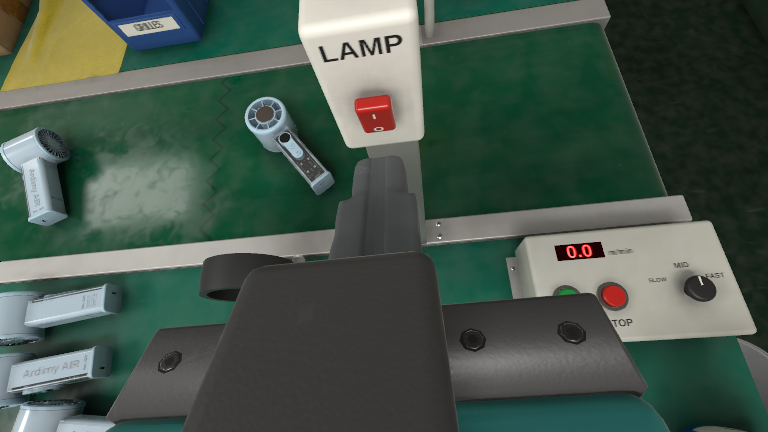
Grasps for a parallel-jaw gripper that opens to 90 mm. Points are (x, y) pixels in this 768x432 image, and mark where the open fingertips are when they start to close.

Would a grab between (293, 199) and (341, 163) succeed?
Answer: No

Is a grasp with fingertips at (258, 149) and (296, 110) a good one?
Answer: Yes

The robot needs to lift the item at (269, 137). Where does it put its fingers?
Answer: [[278, 160], [305, 135]]

